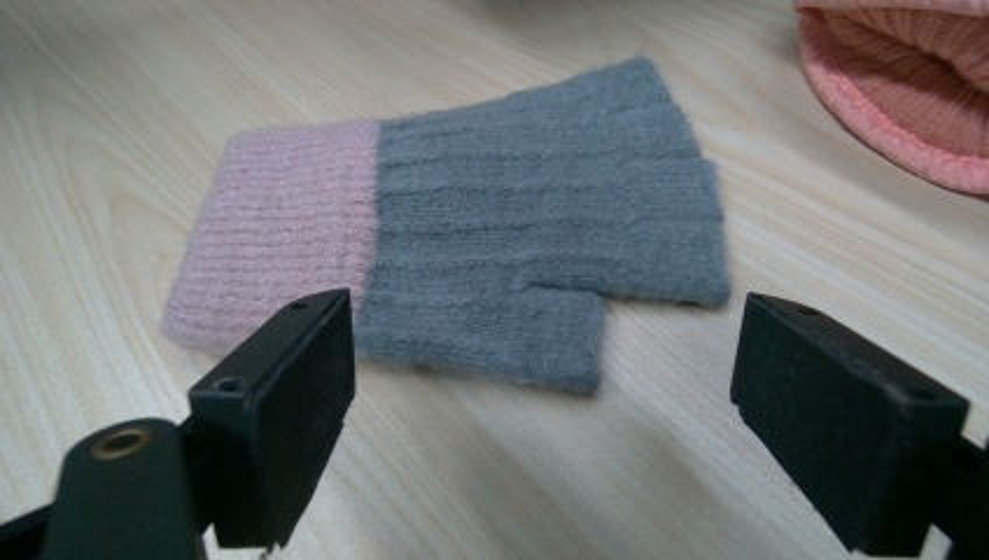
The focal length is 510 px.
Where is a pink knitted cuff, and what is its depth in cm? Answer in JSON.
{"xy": [290, 199], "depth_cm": 15.3}
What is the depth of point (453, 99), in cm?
19.0
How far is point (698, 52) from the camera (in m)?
0.191
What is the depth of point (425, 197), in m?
0.150
